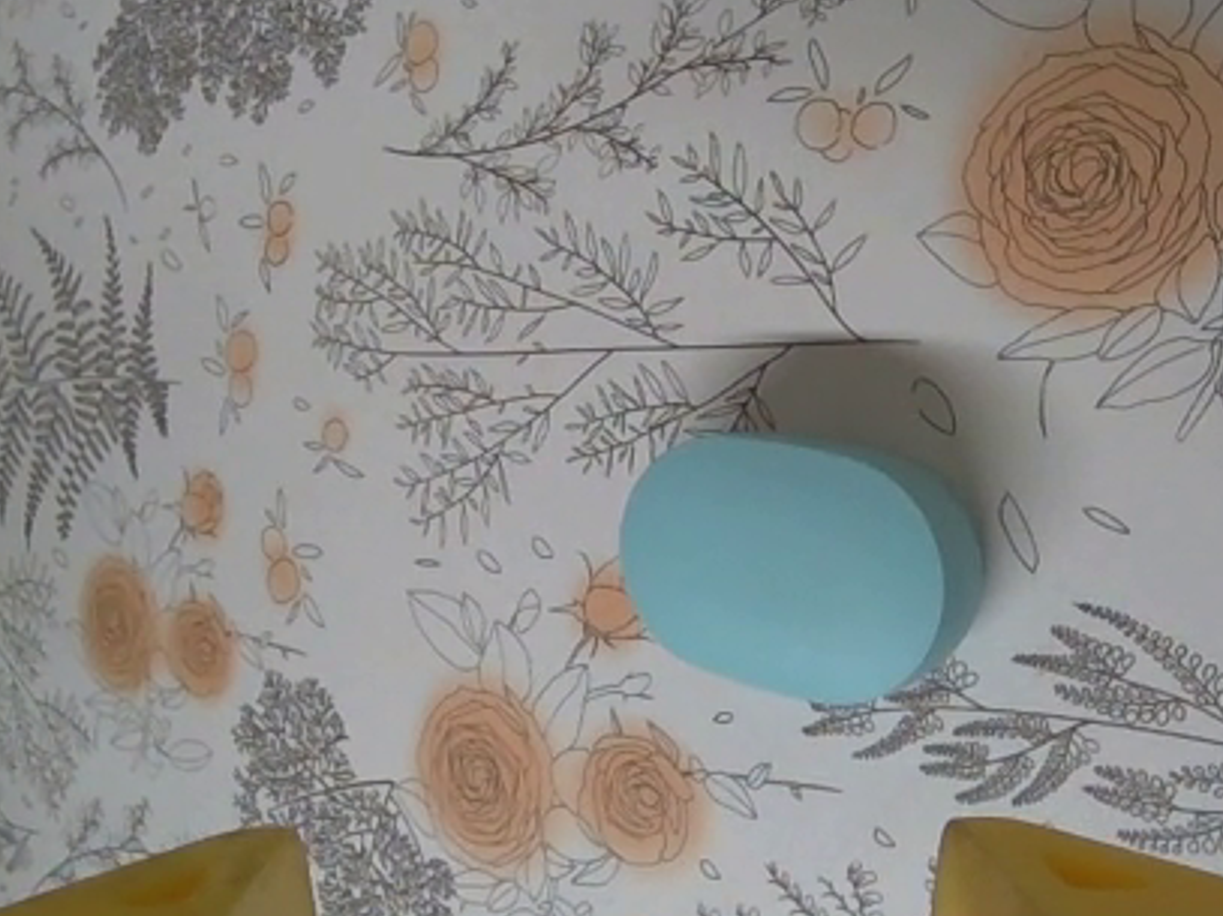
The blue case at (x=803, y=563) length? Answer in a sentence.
The estimate for the length of the blue case at (x=803, y=563) is 2.4 in.
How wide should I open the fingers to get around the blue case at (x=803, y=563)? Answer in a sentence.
The true width of the blue case at (x=803, y=563) is 1.6 in.
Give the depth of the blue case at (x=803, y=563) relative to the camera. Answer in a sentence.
Judging by eye, the blue case at (x=803, y=563) is 7.2 in from the camera.
